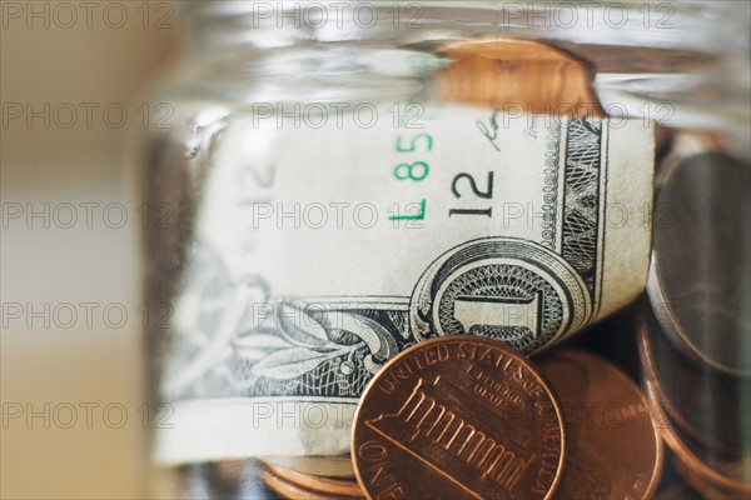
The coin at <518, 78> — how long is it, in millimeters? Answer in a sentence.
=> It's 16 millimetres long.
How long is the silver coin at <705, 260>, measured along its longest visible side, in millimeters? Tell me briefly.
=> Maybe 23 millimetres.
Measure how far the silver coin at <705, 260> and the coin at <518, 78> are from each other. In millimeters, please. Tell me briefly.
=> ~28 millimetres
